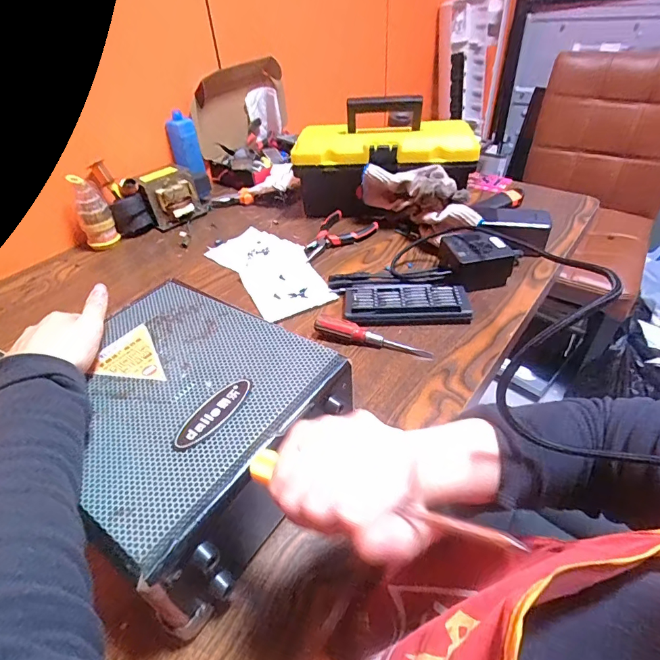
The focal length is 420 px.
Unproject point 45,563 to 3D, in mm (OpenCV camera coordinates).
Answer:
(-125, 102, 185)

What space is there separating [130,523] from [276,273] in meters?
0.42

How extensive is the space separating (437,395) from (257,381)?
0.20 m

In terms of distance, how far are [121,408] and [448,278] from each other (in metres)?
0.43

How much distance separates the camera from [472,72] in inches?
55.98

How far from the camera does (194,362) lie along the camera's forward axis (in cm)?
35.2

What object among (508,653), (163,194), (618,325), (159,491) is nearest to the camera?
(508,653)

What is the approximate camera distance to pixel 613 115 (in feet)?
3.37

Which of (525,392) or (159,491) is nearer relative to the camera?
(159,491)

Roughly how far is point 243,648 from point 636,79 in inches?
49.59

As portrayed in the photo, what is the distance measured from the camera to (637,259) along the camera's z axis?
3.601ft

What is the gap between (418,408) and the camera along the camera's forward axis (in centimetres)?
42.7

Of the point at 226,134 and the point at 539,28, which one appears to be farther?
the point at 539,28

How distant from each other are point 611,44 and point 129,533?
1.53 m

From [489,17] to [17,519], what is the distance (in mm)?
1490

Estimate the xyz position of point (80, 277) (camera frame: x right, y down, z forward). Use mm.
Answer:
(-382, -80, 645)

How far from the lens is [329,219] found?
2.350 feet

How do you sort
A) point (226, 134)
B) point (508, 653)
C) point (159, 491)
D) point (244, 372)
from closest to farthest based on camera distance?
point (508, 653) → point (159, 491) → point (244, 372) → point (226, 134)

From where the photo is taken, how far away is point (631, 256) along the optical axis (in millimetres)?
1099

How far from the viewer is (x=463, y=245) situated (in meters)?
0.56

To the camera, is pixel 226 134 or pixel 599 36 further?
pixel 599 36

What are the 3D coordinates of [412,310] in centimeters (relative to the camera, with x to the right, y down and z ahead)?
(10.2, -2.5, 52.6)

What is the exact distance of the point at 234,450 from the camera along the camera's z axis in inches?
11.30
